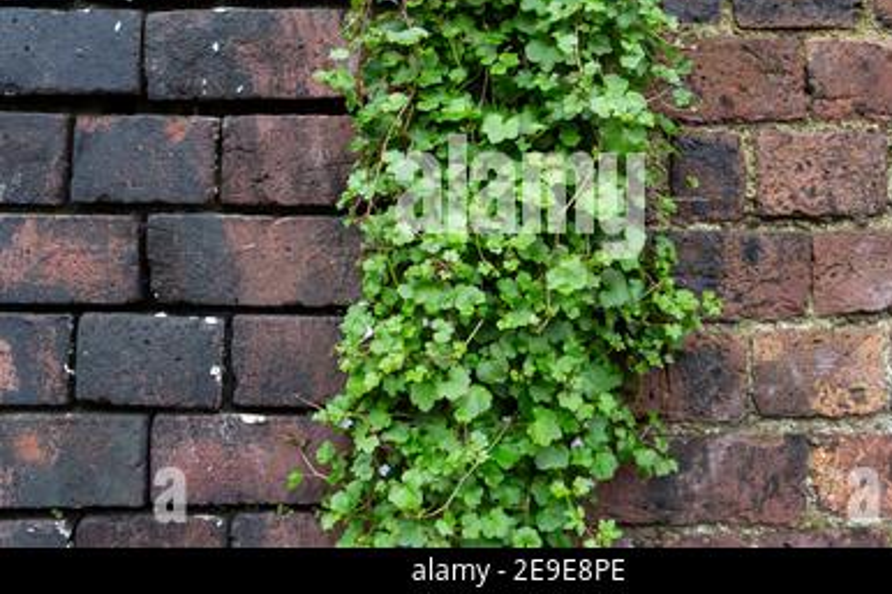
How much distance separates the camera from the weathered brick at (253, 260)? (Unit: meters) No need to be exact.
Answer: 1.3
